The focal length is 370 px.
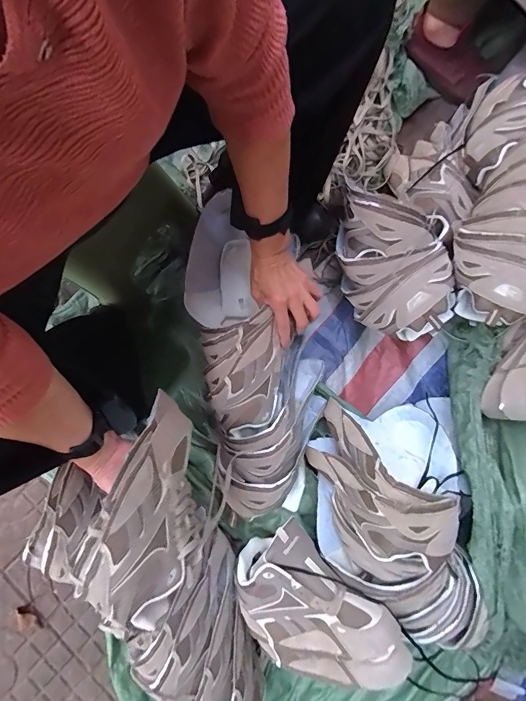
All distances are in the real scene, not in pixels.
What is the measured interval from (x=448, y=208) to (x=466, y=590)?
61.0 centimetres

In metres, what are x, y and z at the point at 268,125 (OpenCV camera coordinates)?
(0.006, -0.217, 0.353)

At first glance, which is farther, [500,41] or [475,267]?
[500,41]

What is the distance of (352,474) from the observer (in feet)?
1.810

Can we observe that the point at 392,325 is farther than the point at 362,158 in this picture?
No

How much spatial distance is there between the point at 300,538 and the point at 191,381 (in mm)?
328

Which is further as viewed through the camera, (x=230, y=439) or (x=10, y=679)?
(x=10, y=679)

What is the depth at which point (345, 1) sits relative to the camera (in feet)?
1.373

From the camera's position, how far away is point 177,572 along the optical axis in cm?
44.0

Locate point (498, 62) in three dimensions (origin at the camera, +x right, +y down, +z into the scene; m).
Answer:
(0.530, -0.650, 0.822)

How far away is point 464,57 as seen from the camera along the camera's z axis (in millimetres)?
723

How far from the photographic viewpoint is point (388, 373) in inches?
29.20

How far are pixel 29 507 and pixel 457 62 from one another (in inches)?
47.64

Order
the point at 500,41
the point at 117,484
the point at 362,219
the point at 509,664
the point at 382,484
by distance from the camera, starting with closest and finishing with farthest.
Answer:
the point at 117,484
the point at 382,484
the point at 362,219
the point at 509,664
the point at 500,41

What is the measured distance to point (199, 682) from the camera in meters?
0.556

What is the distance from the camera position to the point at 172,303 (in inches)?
29.26

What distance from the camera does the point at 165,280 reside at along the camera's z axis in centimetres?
74.9

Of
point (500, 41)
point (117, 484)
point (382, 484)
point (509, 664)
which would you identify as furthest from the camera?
point (500, 41)

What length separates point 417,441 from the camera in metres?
0.647

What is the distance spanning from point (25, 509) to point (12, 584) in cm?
13.6

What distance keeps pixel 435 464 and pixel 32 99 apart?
0.678 metres

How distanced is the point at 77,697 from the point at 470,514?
0.766 meters

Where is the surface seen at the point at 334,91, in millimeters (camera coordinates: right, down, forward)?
(102, -369, 523)
